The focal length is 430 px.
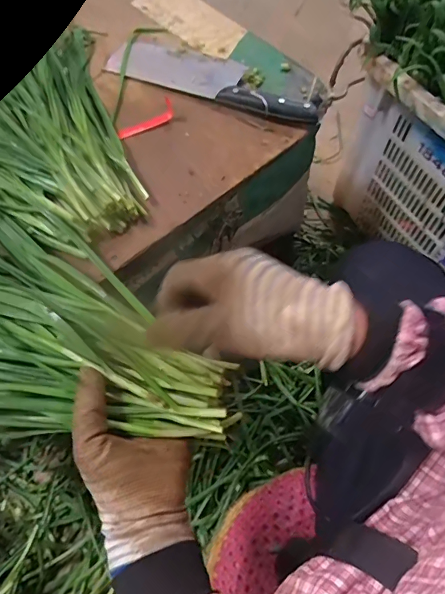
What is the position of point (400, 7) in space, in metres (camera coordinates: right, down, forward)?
(0.242, -0.391, 0.587)

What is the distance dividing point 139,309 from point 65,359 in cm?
7.4

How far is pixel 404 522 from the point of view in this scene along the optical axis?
0.353 m

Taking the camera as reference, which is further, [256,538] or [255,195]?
[255,195]

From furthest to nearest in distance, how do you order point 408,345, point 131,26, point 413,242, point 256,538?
point 413,242 → point 131,26 → point 256,538 → point 408,345

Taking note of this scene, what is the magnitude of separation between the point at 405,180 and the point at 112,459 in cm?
64.2

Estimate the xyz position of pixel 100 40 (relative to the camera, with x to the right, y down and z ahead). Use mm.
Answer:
(-164, -344, 582)

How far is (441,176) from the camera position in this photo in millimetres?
654

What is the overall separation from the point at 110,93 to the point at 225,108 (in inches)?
5.74

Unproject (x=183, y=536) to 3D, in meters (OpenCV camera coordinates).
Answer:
(-0.028, 0.171, 0.310)

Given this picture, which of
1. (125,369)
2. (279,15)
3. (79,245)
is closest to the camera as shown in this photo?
(125,369)

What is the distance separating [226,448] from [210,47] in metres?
0.562

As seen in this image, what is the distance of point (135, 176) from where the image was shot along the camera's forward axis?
0.452 meters

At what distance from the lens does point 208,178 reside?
0.482 meters

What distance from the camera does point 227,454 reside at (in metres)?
0.629

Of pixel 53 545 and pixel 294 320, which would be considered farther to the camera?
pixel 53 545

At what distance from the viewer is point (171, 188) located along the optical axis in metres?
0.471

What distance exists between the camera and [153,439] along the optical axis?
338 millimetres

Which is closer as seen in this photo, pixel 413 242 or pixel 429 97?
pixel 429 97

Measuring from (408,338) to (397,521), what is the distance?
18.8cm

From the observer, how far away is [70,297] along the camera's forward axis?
1.214ft

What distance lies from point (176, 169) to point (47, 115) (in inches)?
5.57

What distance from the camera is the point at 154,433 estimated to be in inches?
13.29
